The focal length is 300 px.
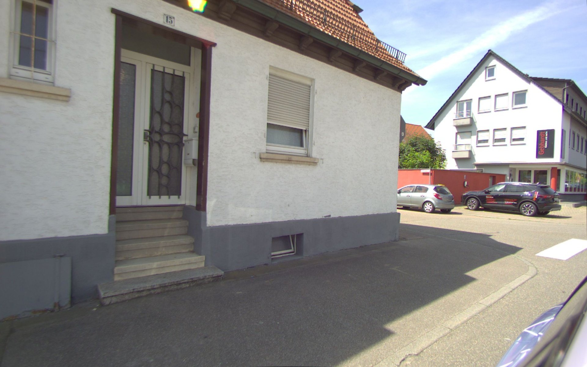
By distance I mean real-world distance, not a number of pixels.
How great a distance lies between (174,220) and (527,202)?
17451 mm

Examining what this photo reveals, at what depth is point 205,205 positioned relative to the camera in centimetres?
425

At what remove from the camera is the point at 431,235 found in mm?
8422

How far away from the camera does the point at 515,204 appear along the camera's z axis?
1584cm

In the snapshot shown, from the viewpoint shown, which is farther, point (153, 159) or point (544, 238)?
point (544, 238)

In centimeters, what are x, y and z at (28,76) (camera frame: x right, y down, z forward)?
(-264, -101, 307)

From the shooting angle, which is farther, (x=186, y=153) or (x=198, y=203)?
(x=186, y=153)

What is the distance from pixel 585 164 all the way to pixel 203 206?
36333 mm

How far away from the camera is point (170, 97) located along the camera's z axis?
469 centimetres

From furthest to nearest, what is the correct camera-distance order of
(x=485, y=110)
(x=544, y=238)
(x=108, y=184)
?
(x=485, y=110) → (x=544, y=238) → (x=108, y=184)

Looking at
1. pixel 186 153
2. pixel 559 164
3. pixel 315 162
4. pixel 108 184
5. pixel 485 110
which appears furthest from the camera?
pixel 485 110

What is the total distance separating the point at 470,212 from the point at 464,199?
224 cm

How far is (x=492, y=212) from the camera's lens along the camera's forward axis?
15927 mm

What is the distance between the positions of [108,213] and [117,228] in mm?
289

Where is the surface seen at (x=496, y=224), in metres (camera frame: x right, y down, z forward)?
(7.22, 1.50, 10.57)

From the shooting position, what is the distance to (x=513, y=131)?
24232 millimetres

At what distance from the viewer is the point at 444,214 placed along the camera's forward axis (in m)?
14.0

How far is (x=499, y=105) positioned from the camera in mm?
25060

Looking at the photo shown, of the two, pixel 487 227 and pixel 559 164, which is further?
pixel 559 164

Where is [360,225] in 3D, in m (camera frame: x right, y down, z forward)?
(1.48, 0.90, 6.32)

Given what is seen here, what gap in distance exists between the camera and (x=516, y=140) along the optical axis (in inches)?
950

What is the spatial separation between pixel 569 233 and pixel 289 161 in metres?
9.57

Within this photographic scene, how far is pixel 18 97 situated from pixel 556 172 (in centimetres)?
2919
